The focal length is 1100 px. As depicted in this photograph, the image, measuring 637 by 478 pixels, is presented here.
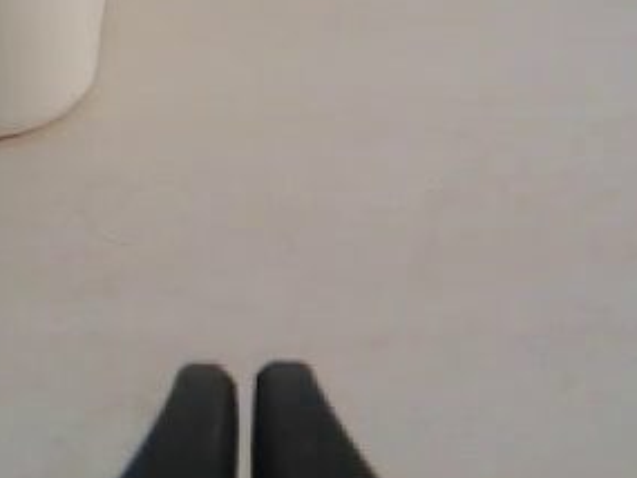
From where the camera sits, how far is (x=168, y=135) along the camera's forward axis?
0.464 meters

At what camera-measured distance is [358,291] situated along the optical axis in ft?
1.286

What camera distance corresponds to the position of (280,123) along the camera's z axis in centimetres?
47.1

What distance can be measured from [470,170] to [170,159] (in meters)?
0.122

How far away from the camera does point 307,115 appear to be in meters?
0.478

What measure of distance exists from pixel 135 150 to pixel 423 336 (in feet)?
0.499

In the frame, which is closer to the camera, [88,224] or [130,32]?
[88,224]

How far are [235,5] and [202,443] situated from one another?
0.478 metres

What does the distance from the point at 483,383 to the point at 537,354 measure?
0.076 ft

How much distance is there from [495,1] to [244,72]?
0.144m

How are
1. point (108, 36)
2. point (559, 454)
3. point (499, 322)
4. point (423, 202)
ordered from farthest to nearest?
point (108, 36) > point (423, 202) > point (499, 322) > point (559, 454)

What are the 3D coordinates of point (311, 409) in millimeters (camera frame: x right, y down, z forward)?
(-1, 16, 106)

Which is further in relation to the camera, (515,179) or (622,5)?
(622,5)

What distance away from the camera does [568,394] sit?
0.359 m

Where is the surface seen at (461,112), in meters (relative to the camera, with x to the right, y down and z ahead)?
(0.062, -0.055, 0.480)

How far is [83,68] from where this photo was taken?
1.542 ft

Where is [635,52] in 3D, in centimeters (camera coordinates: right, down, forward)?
(14.9, -8.8, 52.4)

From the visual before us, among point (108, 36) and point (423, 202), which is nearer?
point (423, 202)

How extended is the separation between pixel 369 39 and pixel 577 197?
0.476 ft

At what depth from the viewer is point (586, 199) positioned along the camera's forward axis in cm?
43.5

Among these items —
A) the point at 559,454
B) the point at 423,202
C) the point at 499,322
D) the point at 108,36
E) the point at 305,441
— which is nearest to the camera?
the point at 305,441

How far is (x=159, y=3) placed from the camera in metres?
0.555

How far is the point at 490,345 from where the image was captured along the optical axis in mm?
374
